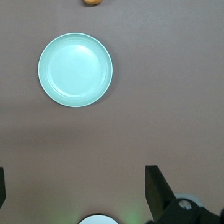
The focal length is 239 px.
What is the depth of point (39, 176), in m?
0.70
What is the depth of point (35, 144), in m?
0.69
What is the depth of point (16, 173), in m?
0.69
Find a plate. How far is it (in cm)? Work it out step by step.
Pixel: (75, 69)
Edges: (38, 70), (112, 70)
Size in pixels = 112 - 38 = 74 px
Real size ≈ 20.0 cm
Depth = focal length × real size / size in pixels = 239 × 20.0 / 74 = 64.6 cm
